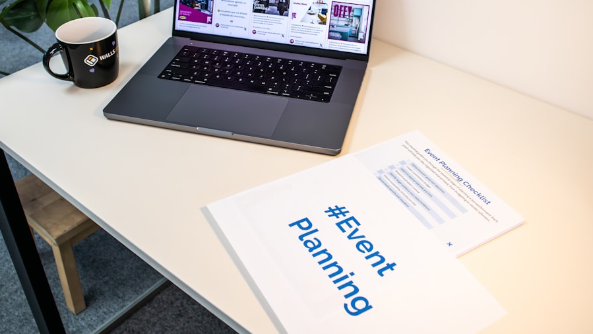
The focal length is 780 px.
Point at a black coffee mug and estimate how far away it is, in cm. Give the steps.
Location: (86, 51)
Opposite edges: (70, 80), (104, 18)
Size in pixels = √((104 - 70)² + (80 - 18)²) = 71 px
Physical size ≈ 10.8 cm
Depth = focal length · physical size / size in pixels = 780 · 10.8 / 71 = 118.6 cm
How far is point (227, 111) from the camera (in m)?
1.133
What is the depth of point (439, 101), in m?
1.189
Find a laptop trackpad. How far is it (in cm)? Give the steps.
Location: (229, 110)
Opposite edges: (173, 107), (280, 114)
Size in pixels = √((280 - 173)² + (114 - 107)²) = 107 px
Physical size ≈ 15.6 cm
Depth = focal length · physical size / size in pixels = 780 · 15.6 / 107 = 113.7 cm
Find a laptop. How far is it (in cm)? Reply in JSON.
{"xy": [264, 27], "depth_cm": 126.9}
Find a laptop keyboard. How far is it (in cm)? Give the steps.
Location: (253, 73)
Opposite edges: (169, 64), (335, 82)
Size in pixels = √((335 - 169)² + (82 - 64)²) = 167 px
Physical size ≈ 26.0 cm
Depth = focal length · physical size / size in pixels = 780 · 26.0 / 167 = 121.4 cm
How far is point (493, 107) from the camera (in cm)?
117.9
